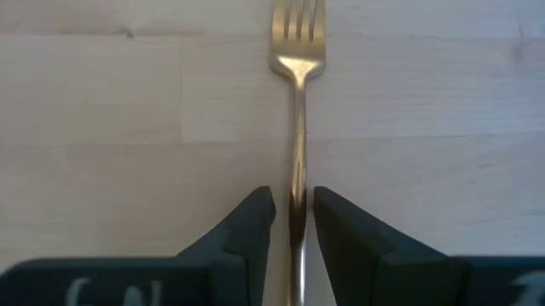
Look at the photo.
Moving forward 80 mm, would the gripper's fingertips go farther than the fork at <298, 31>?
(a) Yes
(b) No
(a)
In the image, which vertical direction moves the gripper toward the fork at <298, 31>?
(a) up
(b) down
(a)
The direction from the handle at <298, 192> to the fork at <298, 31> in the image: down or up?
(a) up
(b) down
(a)
